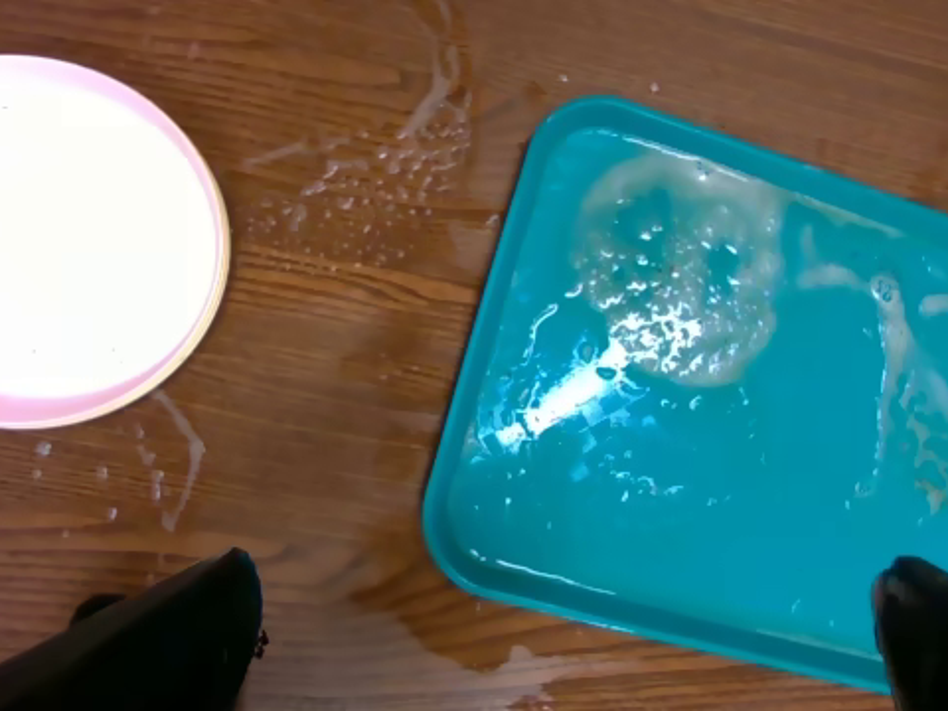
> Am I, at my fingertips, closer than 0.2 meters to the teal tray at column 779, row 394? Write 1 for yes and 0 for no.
0
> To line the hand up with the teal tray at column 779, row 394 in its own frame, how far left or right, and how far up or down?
0.133 meters right; 0.127 meters down
